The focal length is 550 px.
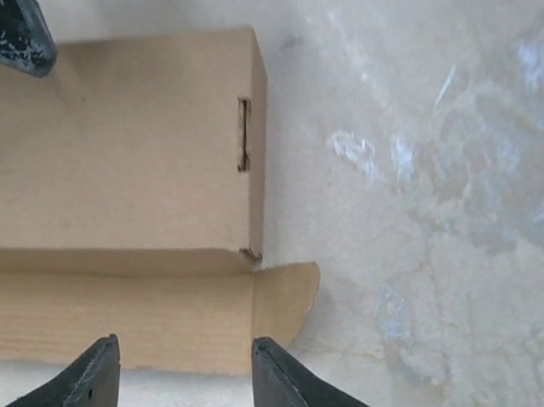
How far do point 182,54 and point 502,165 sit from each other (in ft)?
0.49

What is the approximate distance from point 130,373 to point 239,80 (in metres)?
0.14

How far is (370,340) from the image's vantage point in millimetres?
247

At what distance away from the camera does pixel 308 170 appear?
265 mm

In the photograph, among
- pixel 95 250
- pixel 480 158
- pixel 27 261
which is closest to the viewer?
pixel 95 250

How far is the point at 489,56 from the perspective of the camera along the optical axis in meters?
0.27

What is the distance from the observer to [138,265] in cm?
23.4

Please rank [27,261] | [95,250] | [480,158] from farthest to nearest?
[480,158] → [27,261] → [95,250]

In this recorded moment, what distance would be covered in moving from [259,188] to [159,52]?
0.07 m

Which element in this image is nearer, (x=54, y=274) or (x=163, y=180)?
(x=163, y=180)

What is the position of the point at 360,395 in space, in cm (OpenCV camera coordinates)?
(3.8, 8.4, 24.3)

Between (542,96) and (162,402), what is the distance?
0.22 metres

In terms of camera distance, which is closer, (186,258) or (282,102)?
(186,258)

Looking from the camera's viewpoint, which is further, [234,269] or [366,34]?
[366,34]

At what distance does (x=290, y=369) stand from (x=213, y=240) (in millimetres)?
101

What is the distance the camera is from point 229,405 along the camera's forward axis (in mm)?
245

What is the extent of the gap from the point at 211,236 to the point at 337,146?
8.7 centimetres

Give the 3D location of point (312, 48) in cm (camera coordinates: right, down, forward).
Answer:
(1.8, -7.5, 27.7)

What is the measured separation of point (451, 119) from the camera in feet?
0.87

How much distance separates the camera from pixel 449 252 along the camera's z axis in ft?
0.83

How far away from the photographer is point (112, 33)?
0.29 metres

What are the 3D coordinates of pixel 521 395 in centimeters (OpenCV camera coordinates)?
(10.3, 8.0, 24.0)

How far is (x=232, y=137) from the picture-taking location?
0.709 ft
